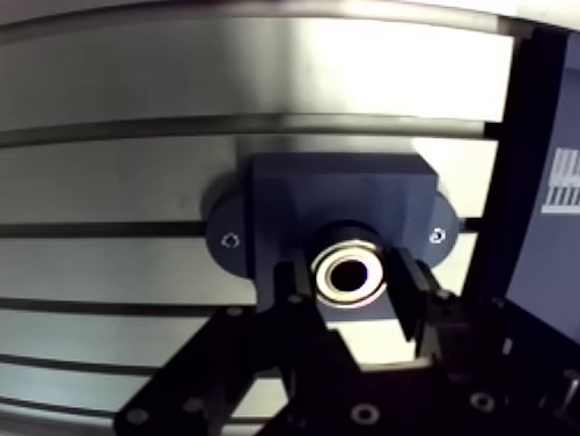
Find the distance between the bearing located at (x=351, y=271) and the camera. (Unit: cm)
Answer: The depth is 18.0 cm.
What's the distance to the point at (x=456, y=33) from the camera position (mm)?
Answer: 168 mm, roughly.
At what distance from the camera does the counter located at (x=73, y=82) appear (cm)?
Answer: Maybe 16.8 cm.
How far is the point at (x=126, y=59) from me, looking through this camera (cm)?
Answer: About 16.6 cm.
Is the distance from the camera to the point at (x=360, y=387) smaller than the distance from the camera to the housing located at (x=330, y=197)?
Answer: Yes.
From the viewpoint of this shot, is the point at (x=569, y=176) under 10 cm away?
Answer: No.
